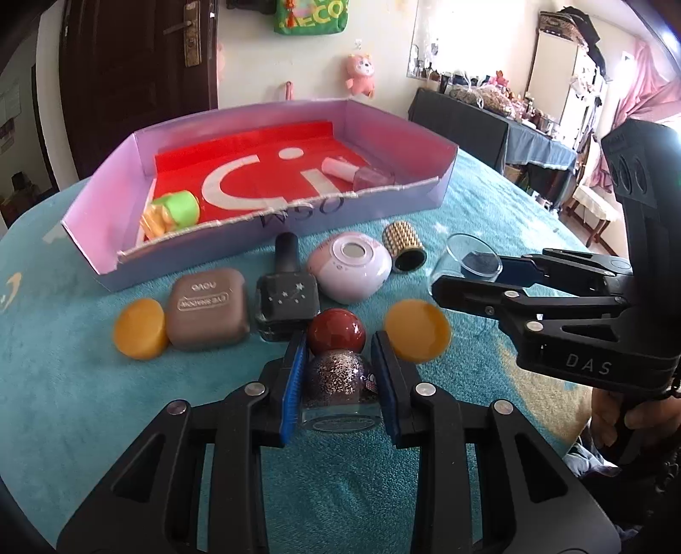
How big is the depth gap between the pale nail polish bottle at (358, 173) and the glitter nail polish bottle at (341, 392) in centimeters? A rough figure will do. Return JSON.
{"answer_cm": 15}
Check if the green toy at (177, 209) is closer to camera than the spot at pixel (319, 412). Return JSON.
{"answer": false}
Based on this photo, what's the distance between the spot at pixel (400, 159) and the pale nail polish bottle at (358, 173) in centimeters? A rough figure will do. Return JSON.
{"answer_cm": 8}
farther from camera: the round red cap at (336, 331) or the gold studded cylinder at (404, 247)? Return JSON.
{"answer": "gold studded cylinder"}
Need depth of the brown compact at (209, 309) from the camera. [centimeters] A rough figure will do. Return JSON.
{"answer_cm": 12}
